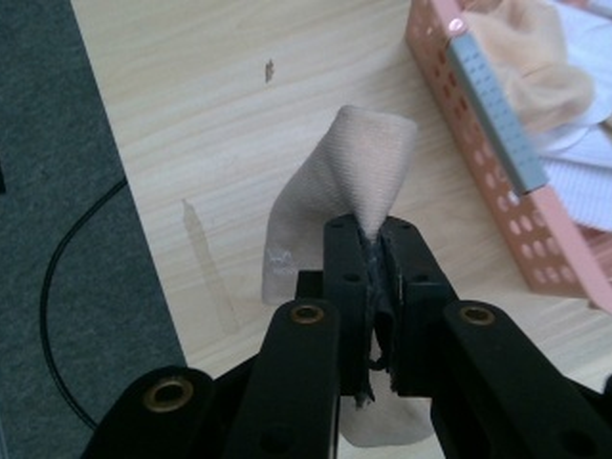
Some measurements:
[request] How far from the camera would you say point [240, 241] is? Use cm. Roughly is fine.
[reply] 26 centimeters
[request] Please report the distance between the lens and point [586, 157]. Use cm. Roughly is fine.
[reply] 23 centimeters
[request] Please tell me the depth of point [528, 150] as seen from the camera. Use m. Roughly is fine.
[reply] 0.18 meters
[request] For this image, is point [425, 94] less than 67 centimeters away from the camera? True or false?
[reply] true
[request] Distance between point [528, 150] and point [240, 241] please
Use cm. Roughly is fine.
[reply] 17 centimeters
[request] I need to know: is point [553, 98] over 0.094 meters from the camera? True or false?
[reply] true
